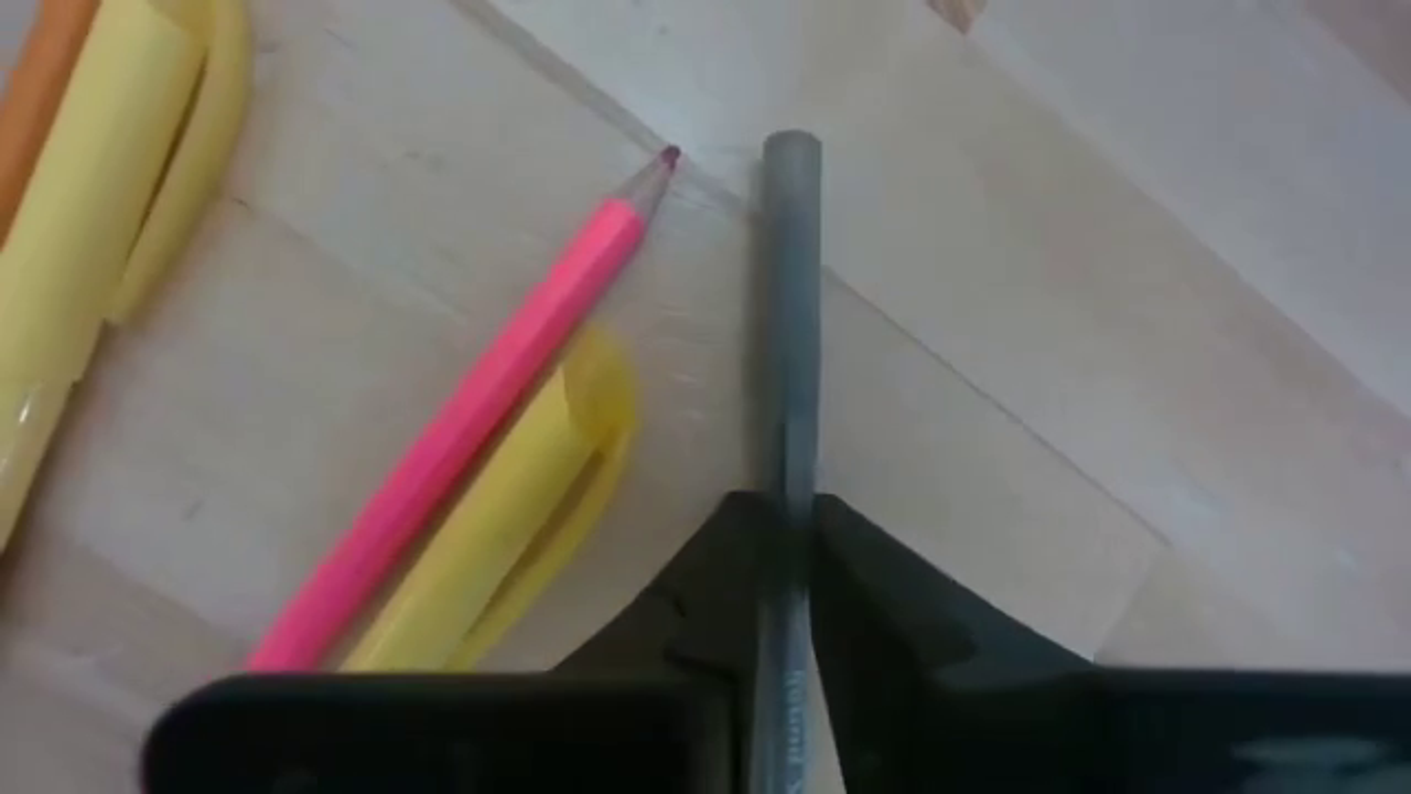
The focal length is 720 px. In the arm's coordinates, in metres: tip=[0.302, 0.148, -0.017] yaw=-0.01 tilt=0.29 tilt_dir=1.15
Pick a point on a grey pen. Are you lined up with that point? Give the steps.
Grey pen: pixel (788, 331)
Going straight down, the gripper lands at: (776, 524)
Gap right in the image ≈ 0.001 m
Gap up in the image ≈ 0.029 m
Image right, in the arm's axes = (cos(yaw), sin(yaw)) = (cos(-0.01), sin(-0.01)) = (1.000, -0.010)
Image up, in the arm's axes = (-sin(yaw), cos(yaw)) = (0.010, 1.000)
Move = gap right × image right + gap up × image up = 0.001 × (1.000, -0.010) + 0.029 × (0.010, 1.000) = (0.001, 0.029) m
Target = tip + move = (0.302, 0.148) + (0.001, 0.029) = (0.303, 0.177) m
Length of the move = √(0.001² + 0.029²) = 0.029 m
Lined up (within 0.02 m)? 0.029 ≥ 0.02, so no
